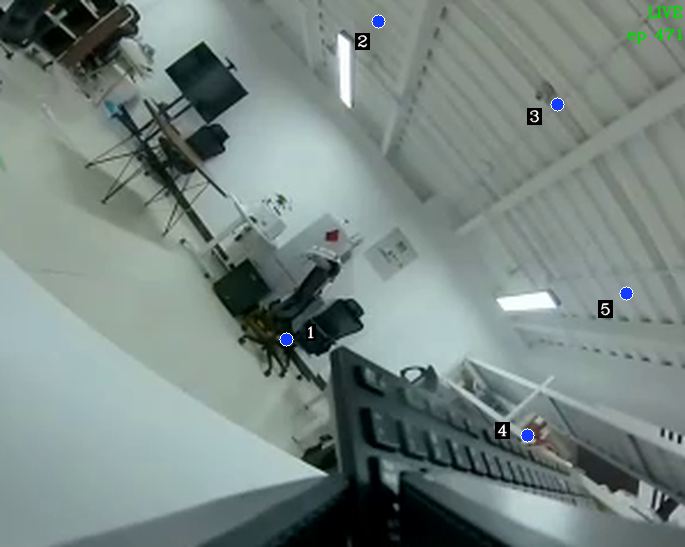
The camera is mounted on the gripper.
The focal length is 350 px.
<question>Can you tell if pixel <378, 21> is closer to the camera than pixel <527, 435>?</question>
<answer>no</answer>
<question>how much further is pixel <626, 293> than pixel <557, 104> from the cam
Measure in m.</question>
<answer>approx. 0.4 m</answer>
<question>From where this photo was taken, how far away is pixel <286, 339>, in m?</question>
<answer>approx. 3.0 m</answer>
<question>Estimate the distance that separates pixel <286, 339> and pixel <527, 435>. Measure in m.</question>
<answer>approx. 2.1 m</answer>
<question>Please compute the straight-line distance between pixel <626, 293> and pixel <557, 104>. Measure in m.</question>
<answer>approx. 1.6 m</answer>
